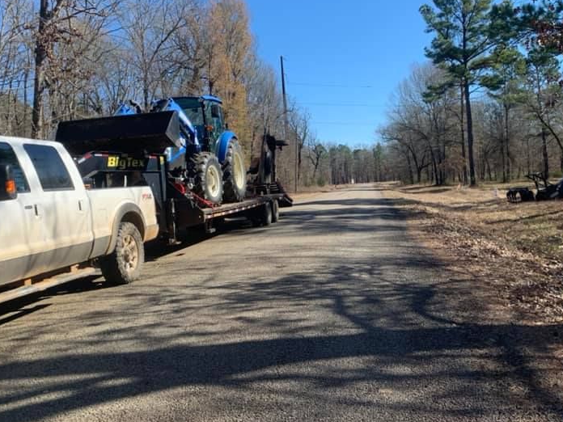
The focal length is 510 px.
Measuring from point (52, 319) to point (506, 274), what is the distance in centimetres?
636

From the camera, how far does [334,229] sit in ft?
47.4

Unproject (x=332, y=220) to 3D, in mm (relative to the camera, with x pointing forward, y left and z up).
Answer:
(17260, -1750, -310)

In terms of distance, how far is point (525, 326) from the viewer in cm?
514

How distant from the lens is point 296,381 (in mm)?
3970

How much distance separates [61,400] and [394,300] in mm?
3827

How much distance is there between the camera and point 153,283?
25.1 feet

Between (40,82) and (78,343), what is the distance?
40.9 feet

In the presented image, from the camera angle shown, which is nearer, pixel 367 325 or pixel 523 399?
pixel 523 399

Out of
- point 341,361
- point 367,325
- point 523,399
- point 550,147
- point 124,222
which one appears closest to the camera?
point 523,399

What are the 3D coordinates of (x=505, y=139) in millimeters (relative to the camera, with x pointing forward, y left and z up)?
(65104, -29386, 9392)

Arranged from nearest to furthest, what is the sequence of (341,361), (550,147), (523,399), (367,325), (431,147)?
(523,399) < (341,361) < (367,325) < (431,147) < (550,147)

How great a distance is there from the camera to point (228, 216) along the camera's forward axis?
1283 cm

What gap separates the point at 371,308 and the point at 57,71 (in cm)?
1413

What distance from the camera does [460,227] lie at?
1455cm

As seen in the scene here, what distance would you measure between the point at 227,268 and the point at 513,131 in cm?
6669

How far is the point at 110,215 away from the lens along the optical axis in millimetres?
7056

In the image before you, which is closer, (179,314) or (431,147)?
(179,314)

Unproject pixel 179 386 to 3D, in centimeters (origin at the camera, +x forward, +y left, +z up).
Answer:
(401, 77, -133)

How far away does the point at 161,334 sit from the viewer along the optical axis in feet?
17.2

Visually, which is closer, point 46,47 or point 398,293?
point 398,293

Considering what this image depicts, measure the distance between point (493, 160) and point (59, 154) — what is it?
7626cm

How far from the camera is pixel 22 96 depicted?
25.7 m
